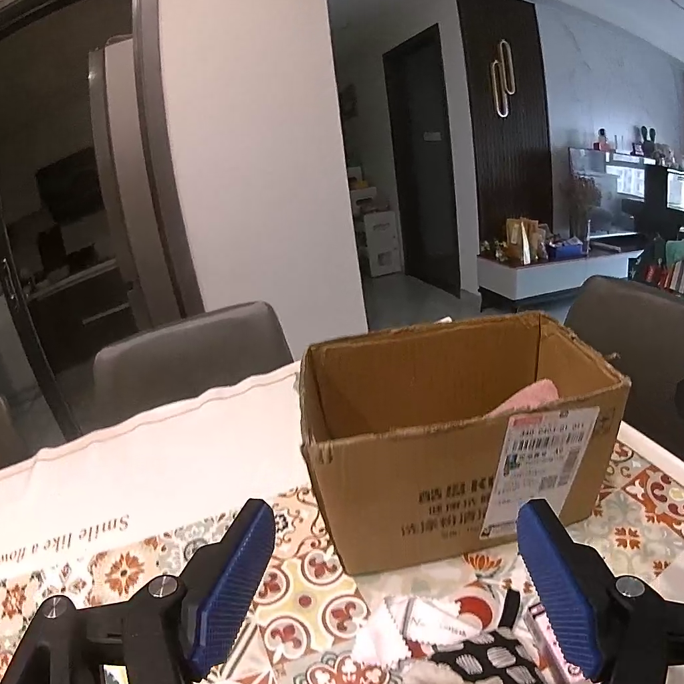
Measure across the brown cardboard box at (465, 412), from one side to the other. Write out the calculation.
True size ≈ 19.9 cm
Edges: (448, 324), (491, 545)
Size in pixels = √((491 − 448)² + (545 − 324)²) = 225 px
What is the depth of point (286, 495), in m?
0.414
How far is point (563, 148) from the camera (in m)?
2.381
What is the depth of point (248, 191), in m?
1.171
